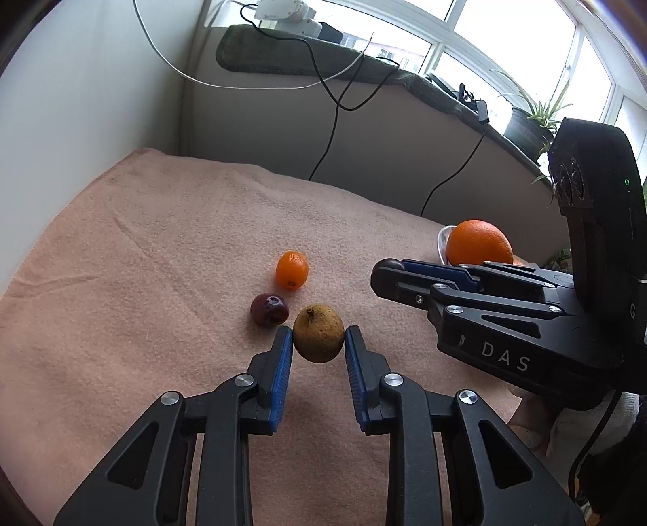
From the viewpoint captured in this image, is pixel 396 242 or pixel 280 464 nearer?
pixel 280 464

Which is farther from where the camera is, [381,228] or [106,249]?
[381,228]

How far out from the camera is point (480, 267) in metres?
0.141

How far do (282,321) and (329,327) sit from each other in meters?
0.048

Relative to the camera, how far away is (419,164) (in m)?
0.411

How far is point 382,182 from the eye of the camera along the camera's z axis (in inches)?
17.24

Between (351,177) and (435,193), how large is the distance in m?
0.183

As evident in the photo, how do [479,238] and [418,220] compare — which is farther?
[418,220]

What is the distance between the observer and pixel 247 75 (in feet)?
0.972

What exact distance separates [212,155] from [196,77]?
15.5 centimetres

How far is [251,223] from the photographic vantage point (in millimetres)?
211

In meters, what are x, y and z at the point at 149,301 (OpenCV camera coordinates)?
(-0.111, 0.021, 0.135)

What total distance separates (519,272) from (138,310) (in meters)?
0.250

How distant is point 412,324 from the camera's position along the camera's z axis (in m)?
0.192

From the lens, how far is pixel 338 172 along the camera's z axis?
42.3 centimetres

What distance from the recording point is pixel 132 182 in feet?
0.650

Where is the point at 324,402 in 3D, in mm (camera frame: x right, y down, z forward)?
(3, 78, 130)

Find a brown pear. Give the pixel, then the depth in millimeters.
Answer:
(318,338), 112 millimeters
